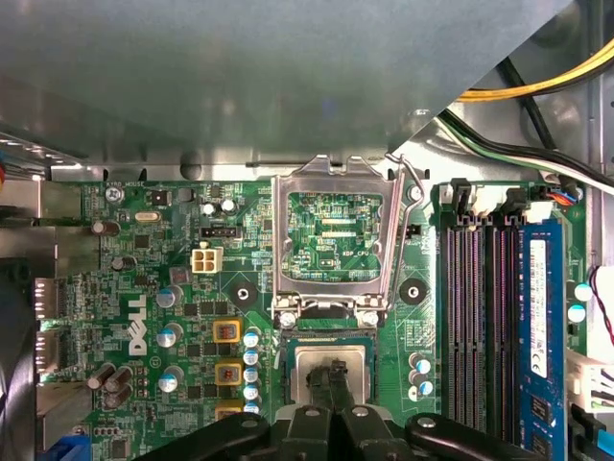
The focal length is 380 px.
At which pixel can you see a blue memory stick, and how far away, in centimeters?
[539,307], 14.9 centimeters

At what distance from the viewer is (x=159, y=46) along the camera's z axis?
0.07 meters

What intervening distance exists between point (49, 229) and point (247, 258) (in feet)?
0.25

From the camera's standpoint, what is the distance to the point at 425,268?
17.0 cm

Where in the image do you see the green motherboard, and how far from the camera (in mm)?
[145, 289], 166 mm

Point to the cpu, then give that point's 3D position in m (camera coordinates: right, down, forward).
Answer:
(305, 361), at (0.000, 0.053, 0.160)

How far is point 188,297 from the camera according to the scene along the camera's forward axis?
16.7 cm

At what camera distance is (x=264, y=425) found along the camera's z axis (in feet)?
0.32

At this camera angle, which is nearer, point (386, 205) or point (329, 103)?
point (329, 103)

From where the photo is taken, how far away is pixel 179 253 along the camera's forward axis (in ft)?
0.55

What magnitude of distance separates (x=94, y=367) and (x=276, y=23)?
0.543ft

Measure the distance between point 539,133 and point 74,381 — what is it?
0.785ft

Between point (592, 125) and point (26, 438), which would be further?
point (592, 125)

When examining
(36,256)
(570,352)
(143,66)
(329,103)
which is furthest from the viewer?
(570,352)

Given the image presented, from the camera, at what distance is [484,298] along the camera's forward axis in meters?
0.17

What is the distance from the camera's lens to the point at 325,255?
0.553ft

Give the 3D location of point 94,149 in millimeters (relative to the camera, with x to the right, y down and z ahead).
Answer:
(-80, -33, 143)

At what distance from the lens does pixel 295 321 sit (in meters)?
0.17

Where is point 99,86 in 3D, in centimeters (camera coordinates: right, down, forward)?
(-4.6, -3.3, 8.3)

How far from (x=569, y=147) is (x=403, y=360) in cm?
13.0
